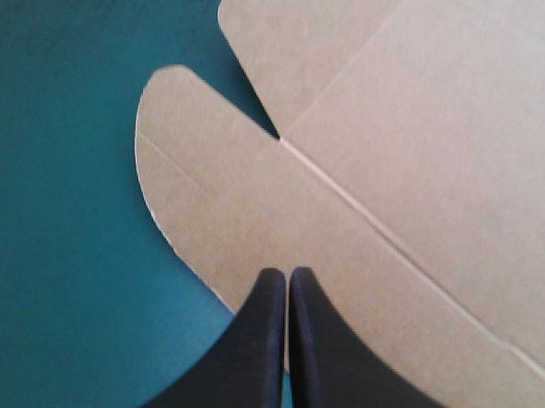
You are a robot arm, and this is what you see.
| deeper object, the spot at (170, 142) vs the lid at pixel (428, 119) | the spot at (170, 142) |
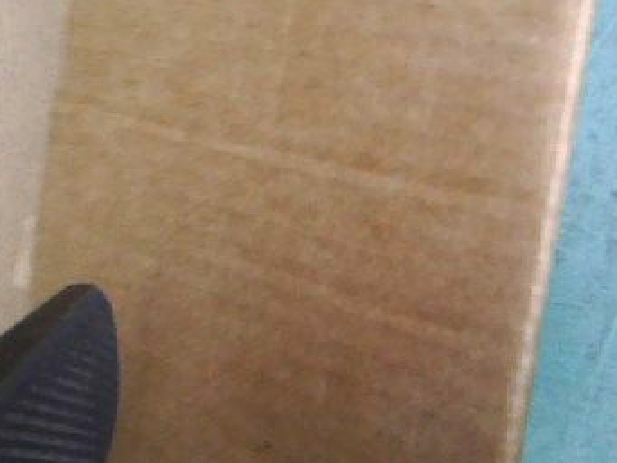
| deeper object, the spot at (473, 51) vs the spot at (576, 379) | the spot at (576, 379) |
